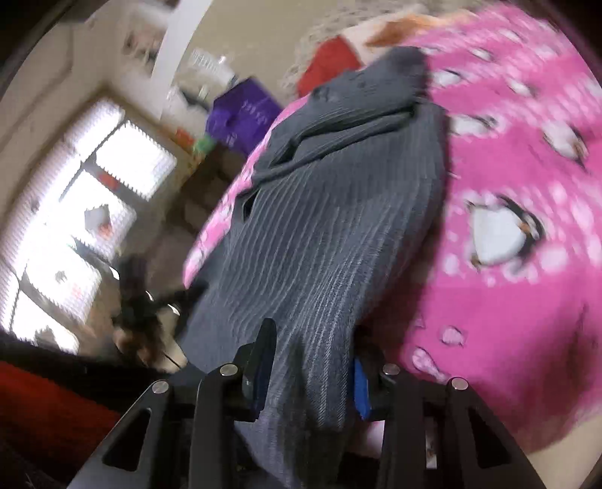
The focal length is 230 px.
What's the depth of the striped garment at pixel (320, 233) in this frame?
Around 16.3 cm

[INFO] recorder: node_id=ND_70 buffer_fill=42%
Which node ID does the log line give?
The node ID in the log line is ND_70.

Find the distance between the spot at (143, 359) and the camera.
Around 30.1 cm

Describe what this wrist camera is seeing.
A gripper with black fingers is at a piece of grey clothing spread on a bed with a bright pink cover. Behind it is a cluttered room with a bright window on the left, and a purple item lies near the far side of the bed.

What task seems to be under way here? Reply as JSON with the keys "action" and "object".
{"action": "handling or folding", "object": "grey garment"}

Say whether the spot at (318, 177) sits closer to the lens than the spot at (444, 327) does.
No

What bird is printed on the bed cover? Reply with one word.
Penguin

